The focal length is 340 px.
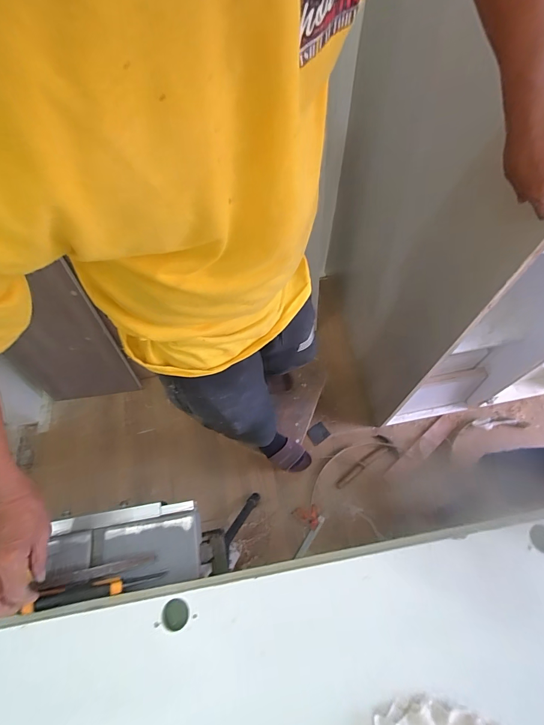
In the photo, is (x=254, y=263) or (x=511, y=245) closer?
(x=254, y=263)

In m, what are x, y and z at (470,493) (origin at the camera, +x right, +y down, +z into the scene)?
(0.703, 0.463, 1.210)

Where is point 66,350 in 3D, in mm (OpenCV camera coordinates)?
(-732, -44, 1219)

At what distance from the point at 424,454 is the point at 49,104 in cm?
147.2

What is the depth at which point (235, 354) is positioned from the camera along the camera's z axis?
1.715 ft

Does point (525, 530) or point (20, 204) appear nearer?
point (20, 204)

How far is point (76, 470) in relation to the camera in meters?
1.250

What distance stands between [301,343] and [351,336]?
0.829 meters

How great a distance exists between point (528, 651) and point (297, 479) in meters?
0.963

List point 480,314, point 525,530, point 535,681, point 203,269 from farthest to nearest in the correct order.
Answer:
point 480,314, point 525,530, point 535,681, point 203,269

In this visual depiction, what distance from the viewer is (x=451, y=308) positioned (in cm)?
81.7

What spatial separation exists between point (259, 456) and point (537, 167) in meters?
1.210

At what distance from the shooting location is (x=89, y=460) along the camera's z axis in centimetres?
129.2

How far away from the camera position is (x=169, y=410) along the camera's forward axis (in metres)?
1.476

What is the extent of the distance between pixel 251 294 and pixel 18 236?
0.234 meters

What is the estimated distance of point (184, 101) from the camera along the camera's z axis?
176 millimetres

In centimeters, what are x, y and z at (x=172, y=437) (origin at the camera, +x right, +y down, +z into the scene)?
(-41.7, 31.6, 143.3)

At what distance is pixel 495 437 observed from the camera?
1428 millimetres

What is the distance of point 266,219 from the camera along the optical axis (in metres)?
0.294

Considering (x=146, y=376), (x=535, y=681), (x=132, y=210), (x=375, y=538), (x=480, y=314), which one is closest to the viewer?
(x=132, y=210)

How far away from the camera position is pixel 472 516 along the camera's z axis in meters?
1.172

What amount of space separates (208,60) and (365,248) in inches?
55.09

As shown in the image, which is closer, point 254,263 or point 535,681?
point 254,263
